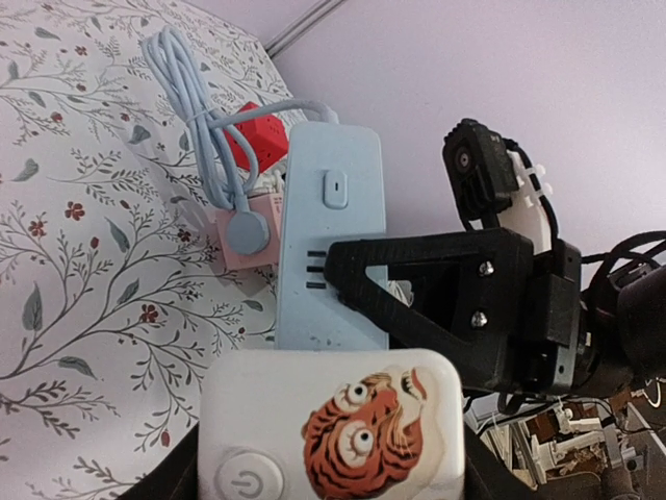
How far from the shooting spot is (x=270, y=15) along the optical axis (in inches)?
26.53

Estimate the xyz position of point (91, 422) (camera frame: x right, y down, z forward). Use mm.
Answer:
(-144, 107, 162)

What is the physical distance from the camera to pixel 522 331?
0.123 meters

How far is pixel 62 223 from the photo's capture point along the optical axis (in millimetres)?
205

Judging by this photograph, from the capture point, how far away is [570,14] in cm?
50.3

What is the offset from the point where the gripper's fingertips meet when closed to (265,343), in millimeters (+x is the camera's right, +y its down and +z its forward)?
(-61, 40, 232)

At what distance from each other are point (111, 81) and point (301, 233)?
31.6 cm

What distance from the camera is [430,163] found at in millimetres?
690

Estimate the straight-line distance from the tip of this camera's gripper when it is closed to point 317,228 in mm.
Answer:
77

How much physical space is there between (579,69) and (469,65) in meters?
0.231

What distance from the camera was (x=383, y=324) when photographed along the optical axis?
126 mm

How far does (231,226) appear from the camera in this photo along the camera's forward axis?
0.290 meters

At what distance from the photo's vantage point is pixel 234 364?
70 mm

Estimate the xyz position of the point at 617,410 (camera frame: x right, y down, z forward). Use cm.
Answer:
(61.3, 35.3, 52.5)

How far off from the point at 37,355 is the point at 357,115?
71.6 cm

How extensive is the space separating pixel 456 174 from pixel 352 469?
6.84 inches

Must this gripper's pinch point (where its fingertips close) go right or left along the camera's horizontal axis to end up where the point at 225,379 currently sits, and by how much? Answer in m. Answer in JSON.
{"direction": "left", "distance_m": 0.022}

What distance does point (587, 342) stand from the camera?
0.476ft

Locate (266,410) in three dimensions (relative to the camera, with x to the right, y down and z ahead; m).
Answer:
(-0.013, 0.033, 0.065)

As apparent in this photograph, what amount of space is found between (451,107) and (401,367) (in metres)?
0.696

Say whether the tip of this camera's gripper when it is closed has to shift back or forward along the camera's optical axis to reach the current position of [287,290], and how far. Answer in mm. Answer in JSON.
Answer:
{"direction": "forward", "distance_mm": 40}

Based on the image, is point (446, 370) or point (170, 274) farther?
point (170, 274)

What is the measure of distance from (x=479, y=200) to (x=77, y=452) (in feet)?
0.884

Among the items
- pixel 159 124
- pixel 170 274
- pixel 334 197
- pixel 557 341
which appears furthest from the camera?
pixel 159 124

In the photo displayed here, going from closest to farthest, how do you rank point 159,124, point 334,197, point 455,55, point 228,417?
1. point 228,417
2. point 334,197
3. point 159,124
4. point 455,55

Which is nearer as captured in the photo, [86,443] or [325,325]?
[325,325]

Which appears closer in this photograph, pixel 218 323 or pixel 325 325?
pixel 325 325
